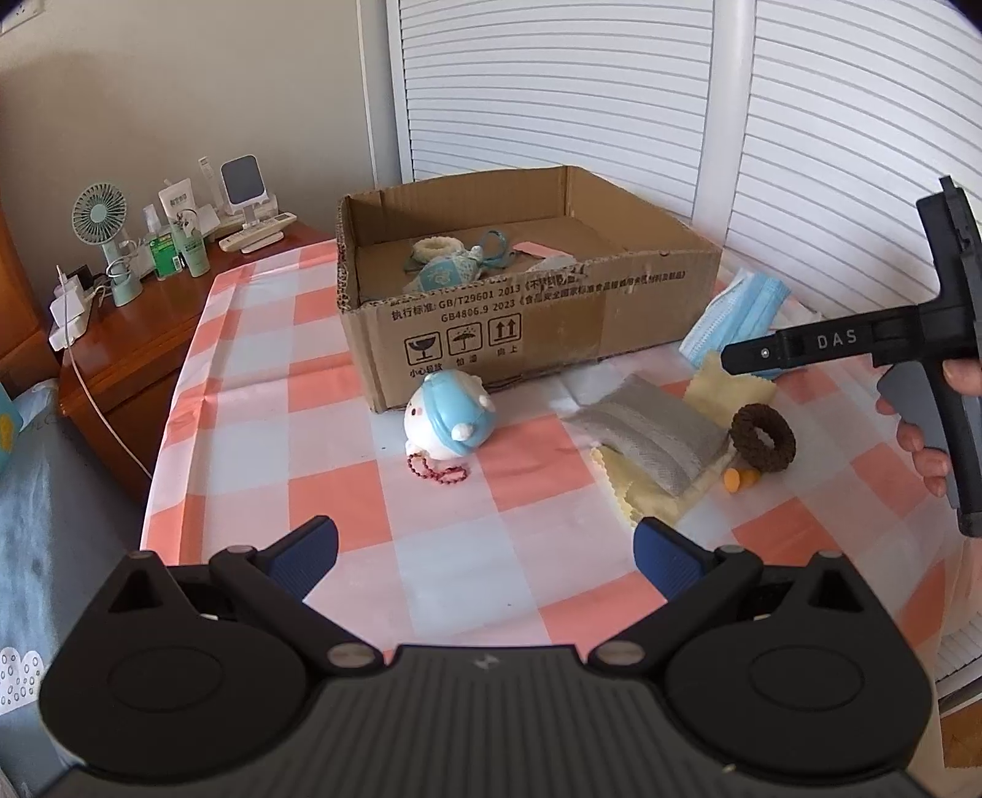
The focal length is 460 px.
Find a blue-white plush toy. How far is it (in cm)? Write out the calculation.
Location: (448, 419)
Opposite edges: (404, 415), (495, 415)
Apparent span = 495 - 404 = 91 px
True span ~ 4.8 cm
Depth = focal length * true span / apparent span = 460 * 4.8 / 91 = 24.3 cm
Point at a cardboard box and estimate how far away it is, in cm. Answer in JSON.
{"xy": [639, 283], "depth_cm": 27.0}
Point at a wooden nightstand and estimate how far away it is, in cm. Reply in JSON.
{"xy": [131, 350], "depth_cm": 46.3}
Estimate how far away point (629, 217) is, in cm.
37.5
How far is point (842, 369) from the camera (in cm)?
29.1
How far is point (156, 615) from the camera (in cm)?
5.8
